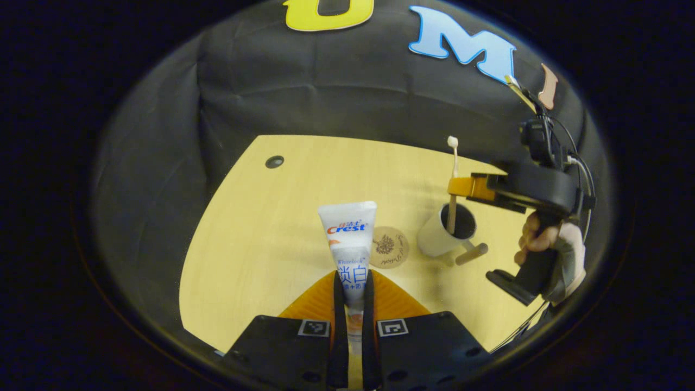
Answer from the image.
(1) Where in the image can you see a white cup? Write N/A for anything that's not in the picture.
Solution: (442, 234)
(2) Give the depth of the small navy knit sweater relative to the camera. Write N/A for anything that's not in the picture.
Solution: N/A
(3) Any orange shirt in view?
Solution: no
